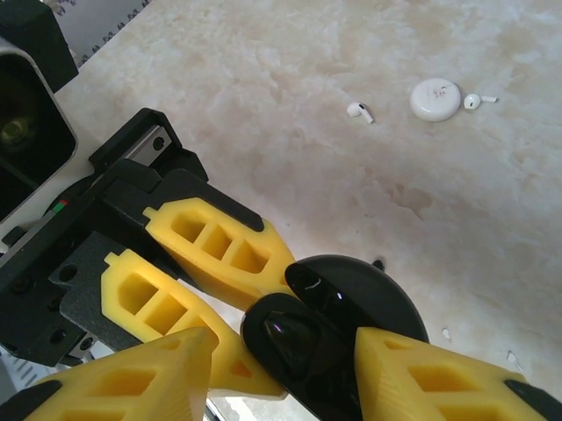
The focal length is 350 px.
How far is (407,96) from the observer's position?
0.39 metres

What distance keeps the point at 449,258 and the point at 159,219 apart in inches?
11.28

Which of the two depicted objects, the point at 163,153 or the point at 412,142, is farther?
the point at 412,142

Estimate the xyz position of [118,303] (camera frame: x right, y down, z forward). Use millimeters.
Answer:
(-48, 26, 101)

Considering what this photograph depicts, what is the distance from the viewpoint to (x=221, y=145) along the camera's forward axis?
1.386 ft

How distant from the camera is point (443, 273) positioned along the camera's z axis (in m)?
0.32

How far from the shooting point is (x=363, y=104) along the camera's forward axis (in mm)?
395

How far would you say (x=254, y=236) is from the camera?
11.6 centimetres

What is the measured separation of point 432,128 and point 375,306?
1.085 ft

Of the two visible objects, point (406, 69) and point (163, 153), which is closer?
point (163, 153)

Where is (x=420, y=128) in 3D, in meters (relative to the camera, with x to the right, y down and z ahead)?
(0.149, -0.092, 0.369)

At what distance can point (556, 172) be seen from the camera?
0.32 metres

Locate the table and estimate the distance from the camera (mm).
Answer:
(264, 88), 437 mm

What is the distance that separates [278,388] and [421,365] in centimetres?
4.6

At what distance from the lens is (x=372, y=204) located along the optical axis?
1.158 ft

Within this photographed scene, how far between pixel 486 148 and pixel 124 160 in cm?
34.7

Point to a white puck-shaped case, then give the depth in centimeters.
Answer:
(436, 98), 35.4 centimeters

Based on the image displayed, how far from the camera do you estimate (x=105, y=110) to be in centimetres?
49.1

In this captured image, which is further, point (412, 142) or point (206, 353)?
point (412, 142)
